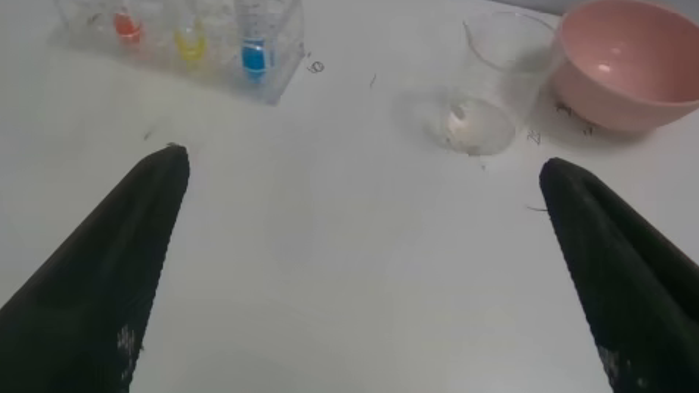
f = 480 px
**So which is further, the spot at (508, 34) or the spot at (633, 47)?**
the spot at (633, 47)

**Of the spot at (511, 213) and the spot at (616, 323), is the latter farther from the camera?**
nope

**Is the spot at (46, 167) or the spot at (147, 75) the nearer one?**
the spot at (46, 167)

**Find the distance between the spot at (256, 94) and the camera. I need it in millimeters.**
481 mm

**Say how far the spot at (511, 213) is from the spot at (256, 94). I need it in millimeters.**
271 mm

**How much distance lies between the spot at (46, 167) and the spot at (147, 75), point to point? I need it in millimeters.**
138 mm

